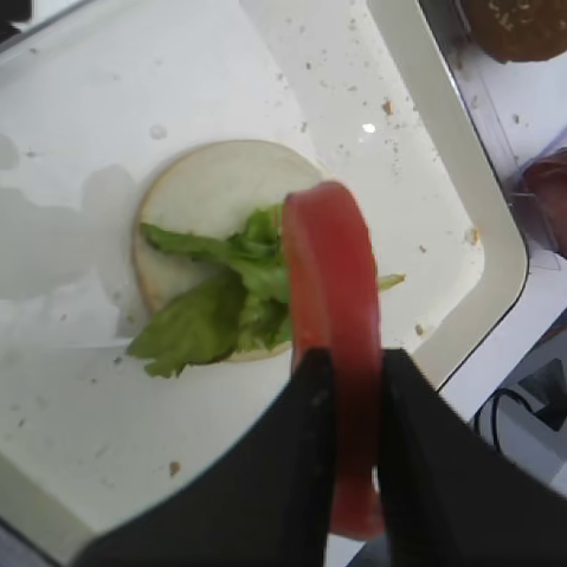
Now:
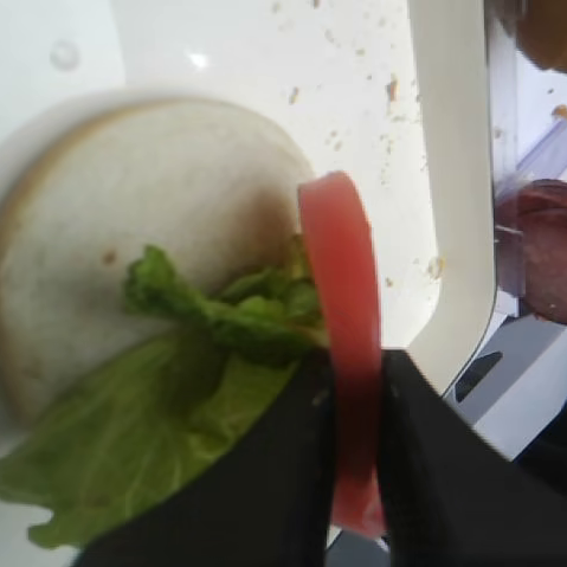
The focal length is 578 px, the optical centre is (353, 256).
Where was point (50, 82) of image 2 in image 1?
[151, 146]
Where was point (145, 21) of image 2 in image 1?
[196, 105]
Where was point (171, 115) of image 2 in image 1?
[211, 151]
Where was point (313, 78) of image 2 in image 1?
[315, 113]
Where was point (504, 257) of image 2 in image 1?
[530, 218]
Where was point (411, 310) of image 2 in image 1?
[456, 271]
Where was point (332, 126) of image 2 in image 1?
[338, 140]
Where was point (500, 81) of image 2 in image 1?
[466, 82]
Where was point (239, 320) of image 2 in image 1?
[252, 253]
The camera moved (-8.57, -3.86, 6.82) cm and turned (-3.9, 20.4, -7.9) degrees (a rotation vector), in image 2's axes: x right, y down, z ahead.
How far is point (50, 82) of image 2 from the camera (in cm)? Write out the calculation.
Same point in image 1: (151, 146)
Lens distortion: small
With the camera's turn undone = (151, 146) rotated by (3.9, -20.4, 7.9) degrees = (-106, 25)
Disparity in x = -106 - 50 = -156 px
Pixels from centre = -106 - 353 = -459 px
Depth = (focal length × move right - pixels from centre × move ahead) / disparity = (578 × (-8.57) - (-459) × 6.82) / (-156) = (-4953.46 - (-3130.38)) / (-156) = -1823.08 / (-156) = 11.7 cm
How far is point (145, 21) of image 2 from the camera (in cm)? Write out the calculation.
Same point in image 1: (196, 105)
Lens distortion: small
With the camera's turn undone = (196, 105) rotated by (3.9, -20.4, 7.9) degrees = (-35, -11)
Disparity in x = -35 - 145 = -180 px
Pixels from centre = -35 - 353 = -388 px
Depth = (focal length × move right - pixels from centre × move ahead) / disparity = (578 × (-8.57) - (-388) × 6.82) / (-180) = (-4953.46 - (-2646.16)) / (-180) = -2307.3 / (-180) = 12.8 cm
